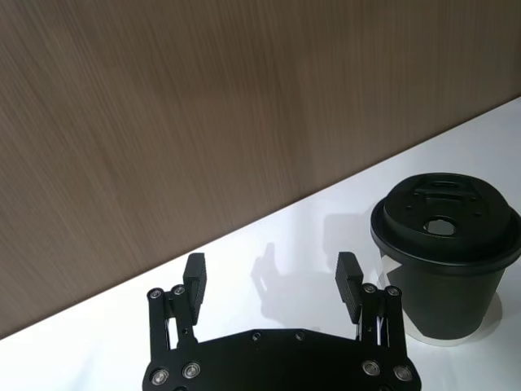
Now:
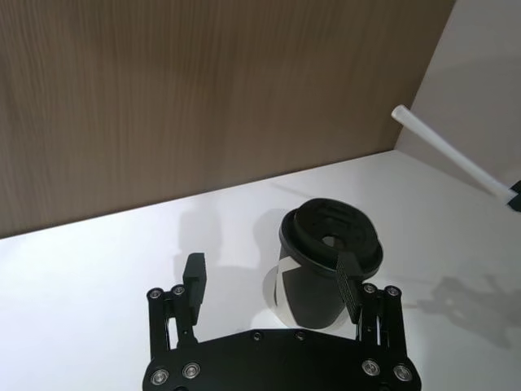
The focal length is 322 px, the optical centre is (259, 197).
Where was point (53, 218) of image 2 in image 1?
[167, 253]
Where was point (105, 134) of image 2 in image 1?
[188, 167]
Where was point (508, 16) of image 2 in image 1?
out of view
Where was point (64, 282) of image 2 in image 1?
hidden
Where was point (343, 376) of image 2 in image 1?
on the gripper
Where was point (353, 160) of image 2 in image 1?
[477, 116]
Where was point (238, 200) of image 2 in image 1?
[339, 198]
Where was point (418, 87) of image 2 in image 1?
out of view
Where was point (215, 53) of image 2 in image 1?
[269, 54]
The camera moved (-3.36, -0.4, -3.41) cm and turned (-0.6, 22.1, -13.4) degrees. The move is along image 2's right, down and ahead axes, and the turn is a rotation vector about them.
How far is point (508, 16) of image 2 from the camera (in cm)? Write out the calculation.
Same point in image 1: out of view, so can't triangulate
Depth by eye ~ 59.2 cm
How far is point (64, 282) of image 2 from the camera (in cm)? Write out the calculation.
Same point in image 1: hidden, so can't triangulate
Depth by eye ~ 30.3 cm
